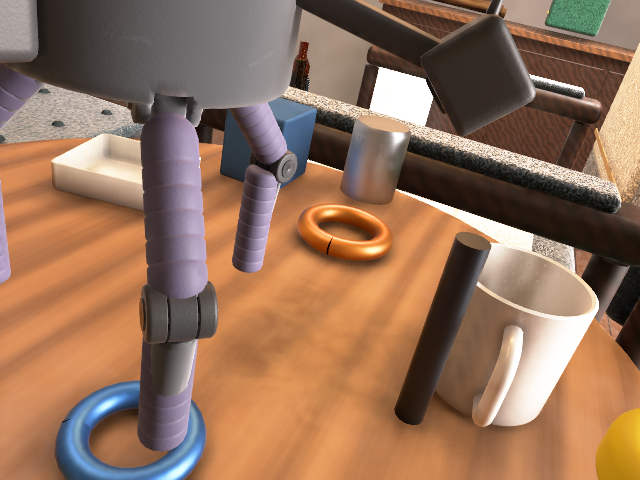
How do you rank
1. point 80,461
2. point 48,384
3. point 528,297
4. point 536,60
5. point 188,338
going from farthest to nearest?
point 536,60, point 528,297, point 48,384, point 80,461, point 188,338

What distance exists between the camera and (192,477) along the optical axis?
0.916 feet

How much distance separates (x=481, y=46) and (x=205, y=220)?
0.426 meters

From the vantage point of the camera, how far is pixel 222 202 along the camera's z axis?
571mm

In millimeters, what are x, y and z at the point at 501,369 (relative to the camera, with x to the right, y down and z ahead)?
(99, 71, 294)

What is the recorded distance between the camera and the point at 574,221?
787 millimetres

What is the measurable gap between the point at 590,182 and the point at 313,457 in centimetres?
68.1

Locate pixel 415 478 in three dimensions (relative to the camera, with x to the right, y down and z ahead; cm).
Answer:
(5.4, 13.6, 30.6)

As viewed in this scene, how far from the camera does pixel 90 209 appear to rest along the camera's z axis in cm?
50.3

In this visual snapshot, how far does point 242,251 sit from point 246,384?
0.142 m

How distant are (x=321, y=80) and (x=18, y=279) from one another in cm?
403.3

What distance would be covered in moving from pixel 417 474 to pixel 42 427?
0.684ft

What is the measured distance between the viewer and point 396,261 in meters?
0.531

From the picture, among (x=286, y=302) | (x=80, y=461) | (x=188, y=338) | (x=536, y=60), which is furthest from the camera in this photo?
(x=536, y=60)

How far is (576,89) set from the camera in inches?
68.82

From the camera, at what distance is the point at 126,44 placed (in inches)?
4.63

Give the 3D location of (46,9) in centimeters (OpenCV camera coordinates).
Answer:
(-5.9, -4.9, 11.5)

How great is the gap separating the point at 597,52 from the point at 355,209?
102.86 inches

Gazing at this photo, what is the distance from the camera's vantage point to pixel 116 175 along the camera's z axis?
1.876ft

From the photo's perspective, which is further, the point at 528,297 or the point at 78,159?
the point at 78,159

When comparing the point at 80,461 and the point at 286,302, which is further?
the point at 286,302

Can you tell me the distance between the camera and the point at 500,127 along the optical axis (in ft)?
9.691

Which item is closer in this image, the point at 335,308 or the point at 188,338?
the point at 188,338
